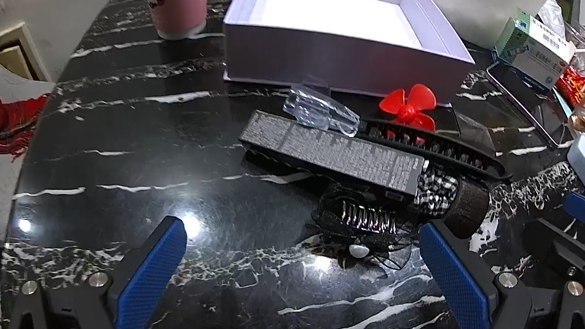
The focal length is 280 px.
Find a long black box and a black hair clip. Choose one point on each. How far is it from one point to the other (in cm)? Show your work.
Long black box: pixel (334, 155), depth: about 16.6 cm
Black hair clip: pixel (359, 222), depth: about 15.1 cm
Difference across the image: about 3.9 cm
Depth difference = 16.6 - 15.1 = 1.5 cm
Total distance = sqrt(difference across the image^2 + depth difference^2) = sqrt(3.9^2 + 1.5^2) = 4.2 cm
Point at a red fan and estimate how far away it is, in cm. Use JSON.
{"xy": [410, 107], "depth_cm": 20.9}
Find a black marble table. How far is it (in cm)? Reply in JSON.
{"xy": [163, 167], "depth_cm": 18.3}
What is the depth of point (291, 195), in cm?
18.3
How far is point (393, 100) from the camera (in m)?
0.224
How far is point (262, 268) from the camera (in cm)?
15.2
